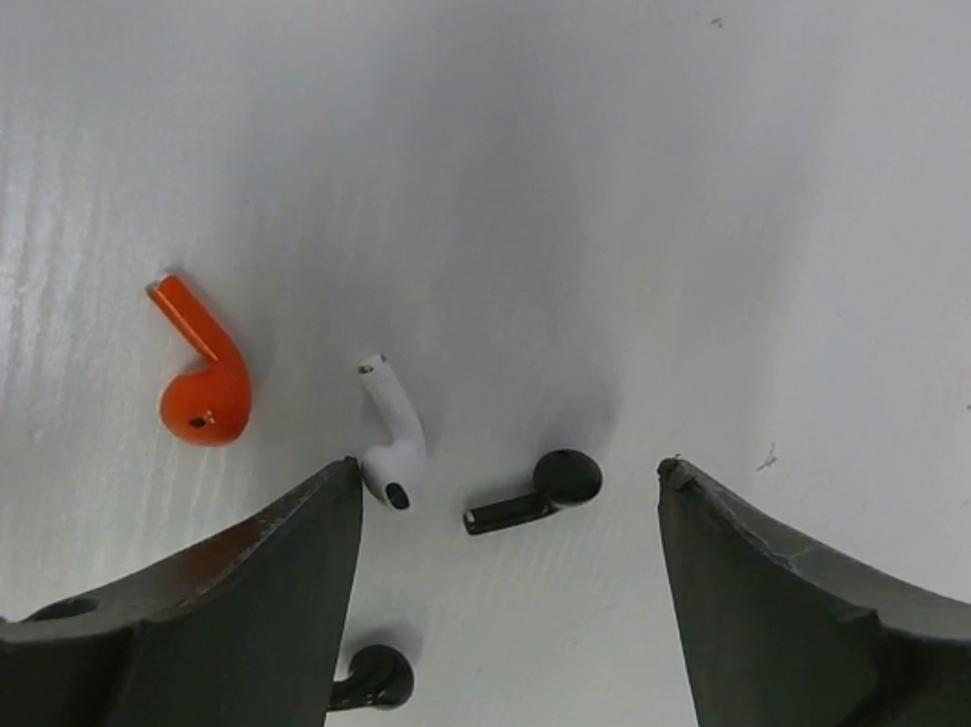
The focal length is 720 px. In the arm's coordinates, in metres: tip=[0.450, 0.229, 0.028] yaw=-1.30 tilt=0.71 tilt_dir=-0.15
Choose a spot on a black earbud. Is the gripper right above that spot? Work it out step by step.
Black earbud: at (568, 478)
Where the gripper would land: (489, 452)
Offset right in the picture ~ 0.016 m
Offset up in the picture ~ -0.006 m
Picture right, in the arm's axes = (cos(yaw), sin(yaw)) = (cos(-1.30), sin(-1.30)) = (0.267, -0.964)
Picture up, in the arm's axes = (-sin(yaw), cos(yaw)) = (0.964, 0.267)
Move = offset right * picture right + offset up * picture up = 0.016 * (0.267, -0.964) + (-0.006) * (0.964, 0.267) = (-0.002, -0.017) m
Target = tip + move = (0.450, 0.229) + (-0.002, -0.017) = (0.448, 0.212) m
Distance to move = sqrt((-0.002)**2 + (-0.017)**2) = 0.017 m
Lined up (within 0.02 m)? 0.017 < 0.02, so yes
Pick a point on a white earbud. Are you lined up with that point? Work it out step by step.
White earbud: at (391, 455)
Where the gripper would land: (489, 452)
Offset right in the picture ~ -0.023 m
Offset up in the picture ~ 0.001 m
Picture right, in the arm's axes = (cos(yaw), sin(yaw)) = (cos(-1.30), sin(-1.30)) = (0.267, -0.964)
Picture up, in the arm's axes = (-sin(yaw), cos(yaw)) = (0.964, 0.267)
Move = offset right * picture right + offset up * picture up = -0.023 * (0.267, -0.964) + 0.001 * (0.964, 0.267) = (-0.005, 0.022) m
Target = tip + move = (0.450, 0.229) + (-0.005, 0.022) = (0.445, 0.251) m
Distance to move = sqrt((-0.005)**2 + 0.022**2) = 0.023 m
Lined up (within 0.02 m)? 0.023 >= 0.02, so no
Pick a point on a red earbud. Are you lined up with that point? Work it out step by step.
Red earbud: at (200, 385)
Where the gripper would land: (489, 452)
Offset right in the picture ~ -0.057 m
Offset up in the picture ~ 0.021 m
Picture right, in the arm's axes = (cos(yaw), sin(yaw)) = (cos(-1.30), sin(-1.30)) = (0.267, -0.964)
Picture up, in the arm's axes = (-sin(yaw), cos(yaw)) = (0.964, 0.267)
Move = offset right * picture right + offset up * picture up = -0.057 * (0.267, -0.964) + 0.021 * (0.964, 0.267) = (0.005, 0.061) m
Target = tip + move = (0.450, 0.229) + (0.005, 0.061) = (0.455, 0.290) m
Distance to move = sqrt(0.005**2 + 0.061**2) = 0.061 m
Lined up (within 0.02 m)? 0.061 >= 0.02, so no
